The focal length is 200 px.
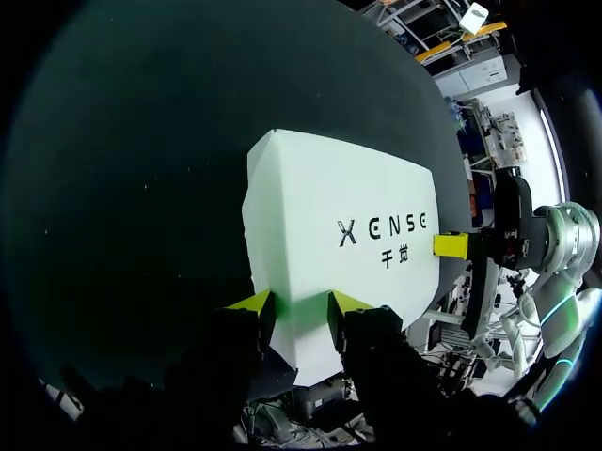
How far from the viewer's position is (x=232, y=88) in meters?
0.12

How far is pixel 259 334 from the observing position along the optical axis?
0.07 metres

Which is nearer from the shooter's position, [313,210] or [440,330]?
[313,210]

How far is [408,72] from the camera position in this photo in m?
0.33

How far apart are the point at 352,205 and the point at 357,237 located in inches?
0.82

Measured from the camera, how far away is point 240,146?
0.420ft

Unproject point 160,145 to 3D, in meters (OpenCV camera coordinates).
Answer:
(-0.093, -0.050, 0.099)

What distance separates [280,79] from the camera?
0.15m

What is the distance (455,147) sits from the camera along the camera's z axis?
428 mm

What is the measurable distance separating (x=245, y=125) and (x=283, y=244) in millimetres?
94

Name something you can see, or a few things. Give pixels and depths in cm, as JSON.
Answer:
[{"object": "box", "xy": [329, 188], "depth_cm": 11.0}]

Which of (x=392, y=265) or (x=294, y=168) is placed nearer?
(x=294, y=168)

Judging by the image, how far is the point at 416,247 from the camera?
167 mm

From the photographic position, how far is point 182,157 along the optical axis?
0.353ft

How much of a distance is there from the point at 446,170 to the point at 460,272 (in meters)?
0.26

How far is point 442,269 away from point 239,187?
1.170 ft

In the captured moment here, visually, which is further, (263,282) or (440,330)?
(440,330)

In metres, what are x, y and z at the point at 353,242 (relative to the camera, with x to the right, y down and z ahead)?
(0.031, 0.014, 0.120)
